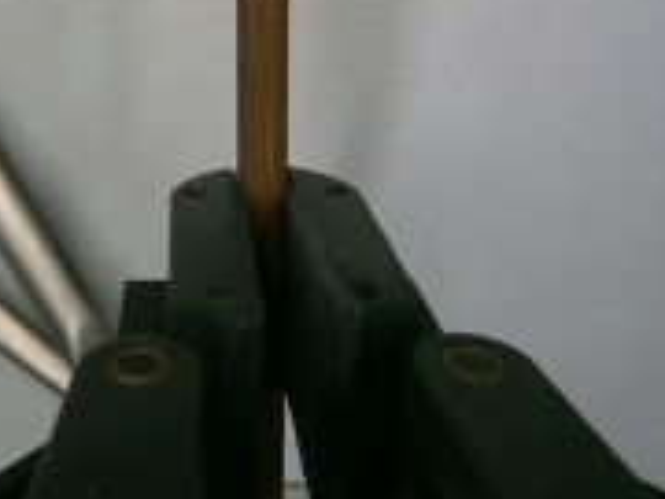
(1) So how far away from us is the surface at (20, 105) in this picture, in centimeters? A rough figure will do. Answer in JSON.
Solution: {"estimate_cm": 15}
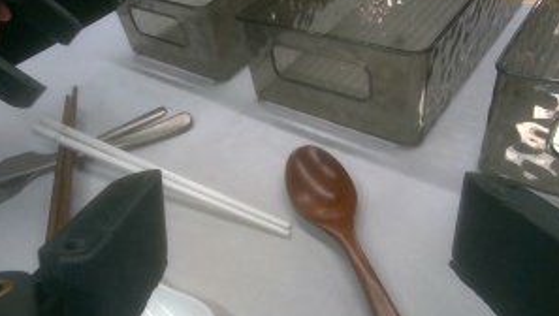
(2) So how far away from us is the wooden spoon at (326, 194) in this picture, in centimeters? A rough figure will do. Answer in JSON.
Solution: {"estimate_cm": 25}
